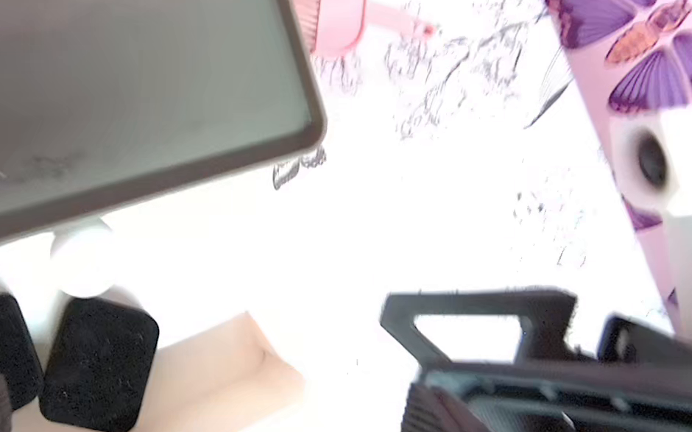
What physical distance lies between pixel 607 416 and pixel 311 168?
29.4 centimetres

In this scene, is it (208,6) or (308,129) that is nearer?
(208,6)

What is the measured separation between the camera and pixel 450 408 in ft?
0.346

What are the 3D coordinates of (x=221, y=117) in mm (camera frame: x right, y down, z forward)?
(-48, -35, 184)

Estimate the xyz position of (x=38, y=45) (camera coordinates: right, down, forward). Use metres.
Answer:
(-0.106, -0.055, 0.148)

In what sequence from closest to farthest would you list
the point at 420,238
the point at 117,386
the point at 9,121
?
the point at 9,121
the point at 117,386
the point at 420,238

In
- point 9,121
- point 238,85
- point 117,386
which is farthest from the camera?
point 117,386

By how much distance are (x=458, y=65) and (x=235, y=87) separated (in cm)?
40.1

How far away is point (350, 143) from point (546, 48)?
0.933 ft

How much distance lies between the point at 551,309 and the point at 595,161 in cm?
43.9

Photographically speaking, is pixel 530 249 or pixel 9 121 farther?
pixel 530 249

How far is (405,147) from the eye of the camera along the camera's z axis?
0.502m

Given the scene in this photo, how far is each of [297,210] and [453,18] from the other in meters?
0.269

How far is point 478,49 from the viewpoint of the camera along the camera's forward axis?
0.560 metres

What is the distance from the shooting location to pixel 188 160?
0.176 m

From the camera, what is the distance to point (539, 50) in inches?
23.92

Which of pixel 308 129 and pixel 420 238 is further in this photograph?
pixel 420 238

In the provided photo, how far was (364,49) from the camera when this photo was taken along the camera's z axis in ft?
1.587

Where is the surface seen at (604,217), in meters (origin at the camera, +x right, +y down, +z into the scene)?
(0.266, -0.007, 0.639)

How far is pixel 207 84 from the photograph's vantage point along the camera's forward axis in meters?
0.181

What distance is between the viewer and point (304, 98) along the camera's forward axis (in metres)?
0.203

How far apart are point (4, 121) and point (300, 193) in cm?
30.4

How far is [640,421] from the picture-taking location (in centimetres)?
18.4
